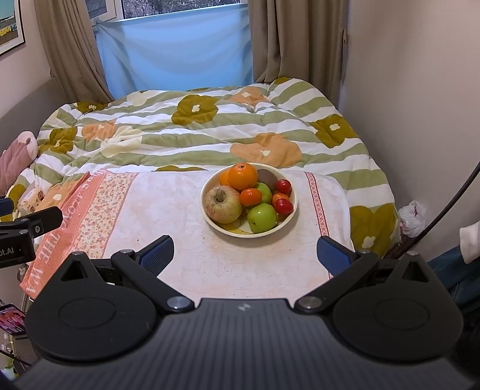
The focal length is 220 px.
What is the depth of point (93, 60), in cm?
115.9
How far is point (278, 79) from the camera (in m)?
1.26
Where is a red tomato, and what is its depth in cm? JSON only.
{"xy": [284, 206], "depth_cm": 41.3}
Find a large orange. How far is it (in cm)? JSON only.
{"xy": [242, 175], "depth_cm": 41.8}
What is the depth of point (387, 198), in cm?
66.2
